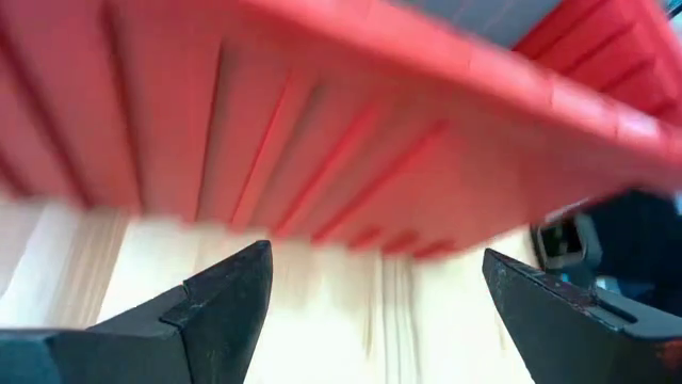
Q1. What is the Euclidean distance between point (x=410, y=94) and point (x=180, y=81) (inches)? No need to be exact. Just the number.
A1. 3

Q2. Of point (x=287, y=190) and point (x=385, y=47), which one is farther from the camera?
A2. point (x=287, y=190)

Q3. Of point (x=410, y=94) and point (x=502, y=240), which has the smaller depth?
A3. point (x=410, y=94)

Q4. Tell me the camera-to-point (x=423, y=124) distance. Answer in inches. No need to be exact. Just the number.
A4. 5

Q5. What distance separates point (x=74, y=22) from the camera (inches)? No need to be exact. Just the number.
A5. 4

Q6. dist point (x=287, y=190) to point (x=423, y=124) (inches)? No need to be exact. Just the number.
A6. 3

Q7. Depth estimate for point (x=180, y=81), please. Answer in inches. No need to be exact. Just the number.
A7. 5

